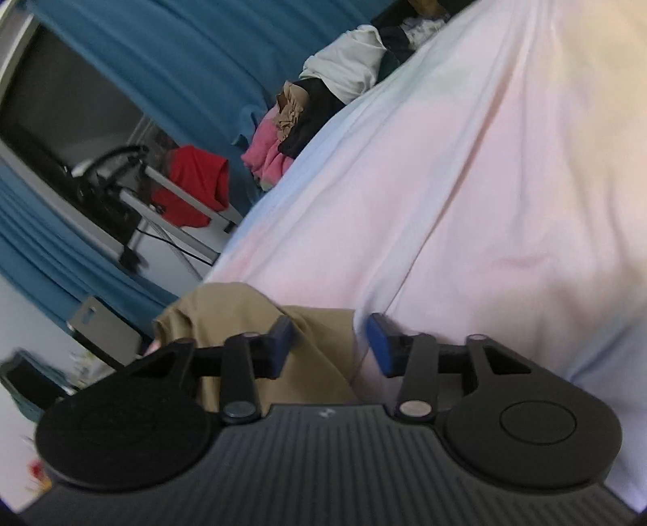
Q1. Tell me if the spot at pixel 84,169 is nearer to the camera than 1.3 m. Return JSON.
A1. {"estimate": true}

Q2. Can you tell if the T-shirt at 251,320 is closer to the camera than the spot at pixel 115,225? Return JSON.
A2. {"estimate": true}

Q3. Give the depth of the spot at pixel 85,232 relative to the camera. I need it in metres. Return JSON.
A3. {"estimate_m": 1.22}

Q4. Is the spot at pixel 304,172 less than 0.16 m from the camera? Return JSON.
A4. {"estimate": false}

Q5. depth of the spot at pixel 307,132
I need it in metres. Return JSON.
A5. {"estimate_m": 0.85}

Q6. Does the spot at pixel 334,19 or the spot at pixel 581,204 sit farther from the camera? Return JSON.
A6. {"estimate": "spot at pixel 334,19"}

